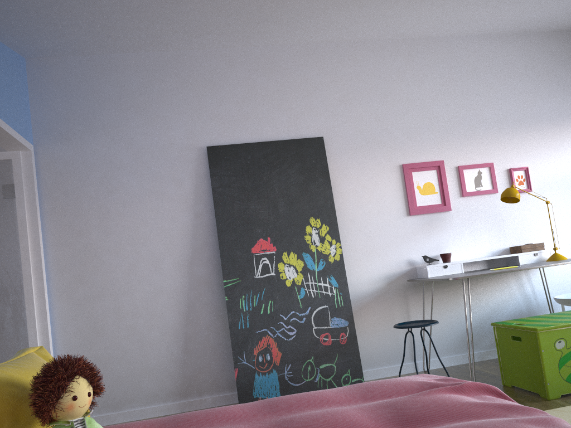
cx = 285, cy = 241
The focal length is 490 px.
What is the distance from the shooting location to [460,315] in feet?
13.6

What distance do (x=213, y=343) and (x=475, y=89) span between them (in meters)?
3.14

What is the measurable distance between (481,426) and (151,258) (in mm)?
3003

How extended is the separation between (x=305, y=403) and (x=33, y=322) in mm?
2600

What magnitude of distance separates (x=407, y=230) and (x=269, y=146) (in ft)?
4.43

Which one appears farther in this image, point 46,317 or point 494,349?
point 494,349

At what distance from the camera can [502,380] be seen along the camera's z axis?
3285mm

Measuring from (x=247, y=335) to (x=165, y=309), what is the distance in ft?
2.18

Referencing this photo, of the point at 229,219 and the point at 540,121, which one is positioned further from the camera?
the point at 540,121

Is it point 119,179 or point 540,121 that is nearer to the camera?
point 119,179

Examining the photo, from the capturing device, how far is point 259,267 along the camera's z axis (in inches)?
149

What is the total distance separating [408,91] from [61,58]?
283 cm

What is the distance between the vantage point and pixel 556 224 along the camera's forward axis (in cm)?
436

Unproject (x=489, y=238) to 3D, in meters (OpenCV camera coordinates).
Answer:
(1.76, -0.02, 4.25)

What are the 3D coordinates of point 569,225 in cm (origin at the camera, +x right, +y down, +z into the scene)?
(252, -13, 438)

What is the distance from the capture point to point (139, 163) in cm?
385

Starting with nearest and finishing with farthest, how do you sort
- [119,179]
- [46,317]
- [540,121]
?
[46,317] → [119,179] → [540,121]

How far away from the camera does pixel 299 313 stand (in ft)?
12.3

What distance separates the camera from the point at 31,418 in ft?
4.23

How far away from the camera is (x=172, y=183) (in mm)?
3874

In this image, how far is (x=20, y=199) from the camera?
3.57 metres

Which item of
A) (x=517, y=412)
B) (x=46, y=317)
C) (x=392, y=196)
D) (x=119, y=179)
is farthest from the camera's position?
(x=392, y=196)

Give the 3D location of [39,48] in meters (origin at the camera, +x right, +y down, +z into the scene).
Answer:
(-1.77, -1.38, 3.54)
